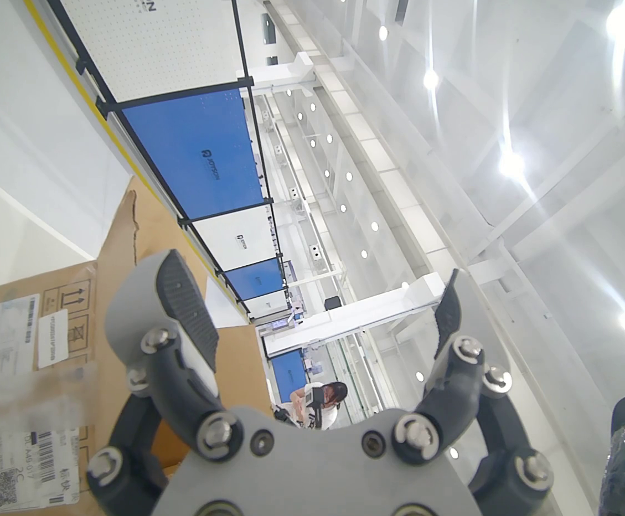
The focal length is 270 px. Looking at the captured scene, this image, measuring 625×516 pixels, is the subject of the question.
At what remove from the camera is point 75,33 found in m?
1.514

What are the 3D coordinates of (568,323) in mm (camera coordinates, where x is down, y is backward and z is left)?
(1001, -3760, -3917)

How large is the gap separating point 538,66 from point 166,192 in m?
5.049

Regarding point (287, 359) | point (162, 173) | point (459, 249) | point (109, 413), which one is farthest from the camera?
point (287, 359)

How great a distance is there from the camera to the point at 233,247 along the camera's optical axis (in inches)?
147.68

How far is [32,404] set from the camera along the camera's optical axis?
0.208 metres

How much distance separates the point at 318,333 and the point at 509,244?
410.3 cm

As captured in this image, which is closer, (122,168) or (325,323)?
(122,168)

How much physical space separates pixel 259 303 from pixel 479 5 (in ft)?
20.733

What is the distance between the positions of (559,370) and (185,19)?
20.651 feet

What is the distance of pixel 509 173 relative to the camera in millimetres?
4090

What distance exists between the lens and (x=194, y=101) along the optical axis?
6.770ft

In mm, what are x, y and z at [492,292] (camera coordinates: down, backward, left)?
(642, -4839, -3377)

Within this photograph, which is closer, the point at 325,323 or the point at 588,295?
the point at 588,295

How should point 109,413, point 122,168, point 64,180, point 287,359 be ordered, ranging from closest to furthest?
point 109,413, point 64,180, point 122,168, point 287,359

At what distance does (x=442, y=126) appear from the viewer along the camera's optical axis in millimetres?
5027

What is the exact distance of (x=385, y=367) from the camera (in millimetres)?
7038

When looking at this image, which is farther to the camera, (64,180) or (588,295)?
(588,295)

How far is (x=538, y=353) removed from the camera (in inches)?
165.56

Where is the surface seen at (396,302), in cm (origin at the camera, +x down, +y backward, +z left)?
(96.9, -580.9, -185.0)

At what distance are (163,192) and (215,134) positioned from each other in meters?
0.875

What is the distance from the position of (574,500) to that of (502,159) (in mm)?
5736

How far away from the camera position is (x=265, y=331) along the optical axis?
6.277 metres
